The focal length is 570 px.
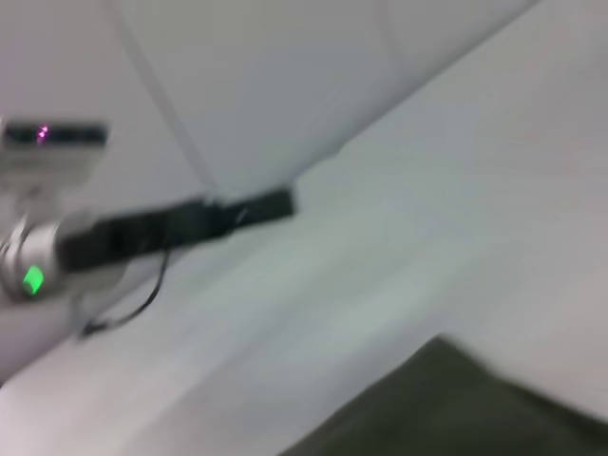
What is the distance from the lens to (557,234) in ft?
1.605

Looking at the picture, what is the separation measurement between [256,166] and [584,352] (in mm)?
659

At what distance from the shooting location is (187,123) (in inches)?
34.71

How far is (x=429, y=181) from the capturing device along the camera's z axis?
697 mm

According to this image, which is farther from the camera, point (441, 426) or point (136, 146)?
point (136, 146)

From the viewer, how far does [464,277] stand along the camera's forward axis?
500 millimetres

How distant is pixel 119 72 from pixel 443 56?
574mm

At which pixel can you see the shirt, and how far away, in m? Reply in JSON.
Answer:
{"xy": [456, 408], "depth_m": 0.371}

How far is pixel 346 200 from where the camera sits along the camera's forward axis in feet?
2.541

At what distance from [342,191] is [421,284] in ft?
1.014

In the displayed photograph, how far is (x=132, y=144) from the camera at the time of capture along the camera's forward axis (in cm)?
85.1

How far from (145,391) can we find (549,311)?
1.316 ft

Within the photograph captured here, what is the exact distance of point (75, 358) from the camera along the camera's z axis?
2.518 feet

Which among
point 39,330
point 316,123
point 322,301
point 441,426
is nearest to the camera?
point 441,426

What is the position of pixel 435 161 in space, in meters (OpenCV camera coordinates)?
(0.161, -0.088, 0.738)

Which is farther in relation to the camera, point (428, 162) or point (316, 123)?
point (316, 123)

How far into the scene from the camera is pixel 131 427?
21.82 inches

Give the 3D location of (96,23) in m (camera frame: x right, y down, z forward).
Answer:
(-0.291, -0.284, 0.795)
